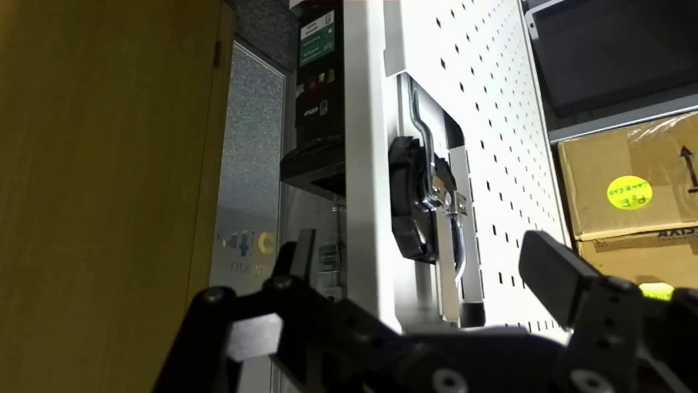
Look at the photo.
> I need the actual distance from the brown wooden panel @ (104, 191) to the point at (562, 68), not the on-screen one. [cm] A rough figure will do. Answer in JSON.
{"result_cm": 149}
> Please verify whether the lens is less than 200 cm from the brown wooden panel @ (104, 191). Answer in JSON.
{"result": true}
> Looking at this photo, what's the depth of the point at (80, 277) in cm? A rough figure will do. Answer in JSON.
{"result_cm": 81}
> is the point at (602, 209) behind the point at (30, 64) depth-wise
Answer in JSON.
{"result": false}
